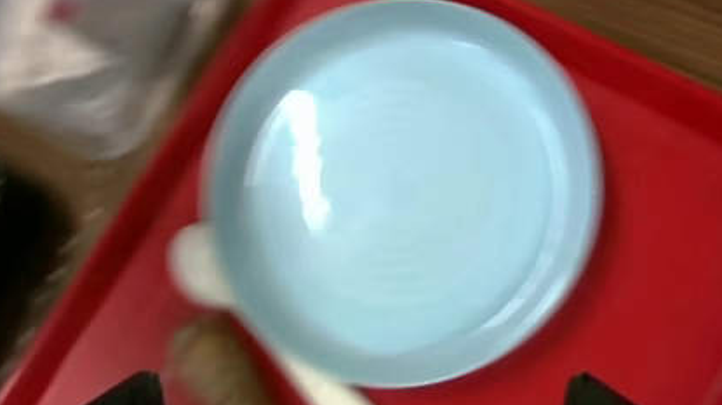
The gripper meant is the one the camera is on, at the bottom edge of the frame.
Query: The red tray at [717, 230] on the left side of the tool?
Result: Nope
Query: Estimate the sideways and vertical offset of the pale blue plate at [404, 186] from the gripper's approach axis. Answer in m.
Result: Right: 0.019 m and down: 0.043 m
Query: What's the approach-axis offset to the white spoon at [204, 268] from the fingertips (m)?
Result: 0.181 m
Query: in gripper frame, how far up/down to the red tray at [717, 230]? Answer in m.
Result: Down: 0.046 m
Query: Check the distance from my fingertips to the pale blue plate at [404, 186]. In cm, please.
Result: 19.1 cm
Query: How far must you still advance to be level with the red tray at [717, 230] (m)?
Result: 0.147 m
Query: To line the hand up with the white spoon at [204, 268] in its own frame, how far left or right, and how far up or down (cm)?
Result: Left: 8.5 cm and down: 8.8 cm
